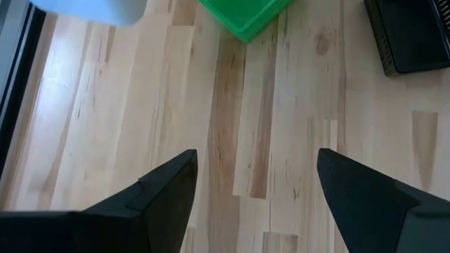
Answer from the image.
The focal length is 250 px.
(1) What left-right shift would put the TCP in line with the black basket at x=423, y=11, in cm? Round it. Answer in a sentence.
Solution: The lateral move that lines the hand up with the black basket at x=423, y=11 is 25 centimetres right.
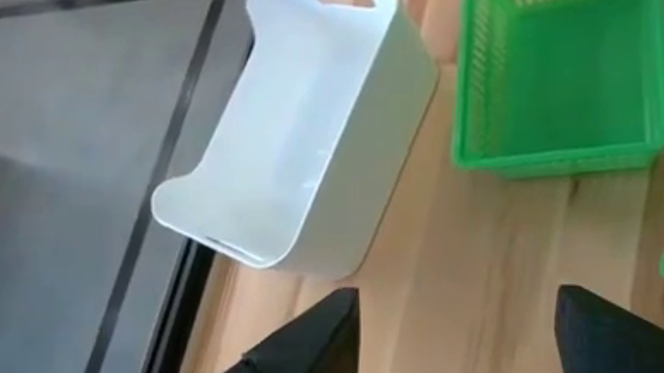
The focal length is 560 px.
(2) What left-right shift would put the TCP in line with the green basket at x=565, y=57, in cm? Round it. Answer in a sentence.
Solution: The lateral move that lines the hand up with the green basket at x=565, y=57 is 9 centimetres right.
